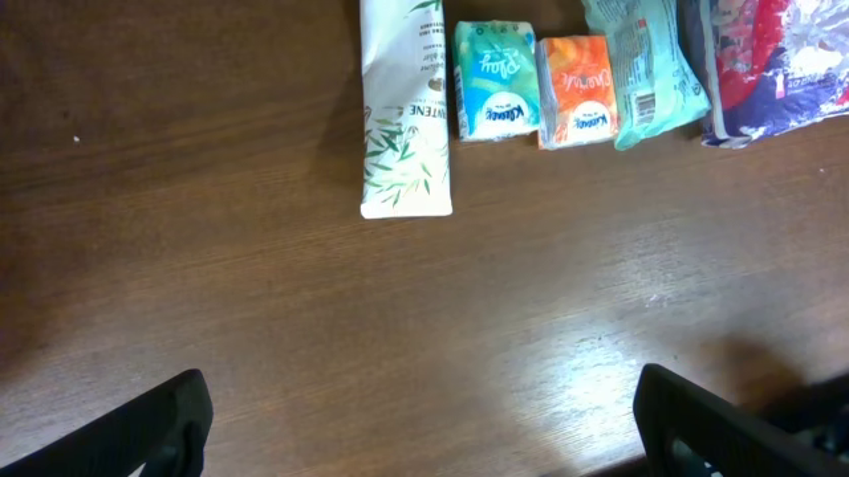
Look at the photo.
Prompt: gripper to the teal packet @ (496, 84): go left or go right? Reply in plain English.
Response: Right, I think.

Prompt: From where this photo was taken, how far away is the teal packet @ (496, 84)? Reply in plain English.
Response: It's about 0.284 meters away.

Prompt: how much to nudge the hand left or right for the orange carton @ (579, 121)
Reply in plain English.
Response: For the orange carton @ (579, 121): 0.106 meters to the right.

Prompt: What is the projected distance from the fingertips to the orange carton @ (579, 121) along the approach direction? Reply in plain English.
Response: Estimated 0.234 meters.

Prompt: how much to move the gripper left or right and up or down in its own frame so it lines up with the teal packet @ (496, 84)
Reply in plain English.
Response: The sideways and vertical offset from the gripper's axis to the teal packet @ (496, 84) is 0.047 meters to the right and 0.040 meters up.

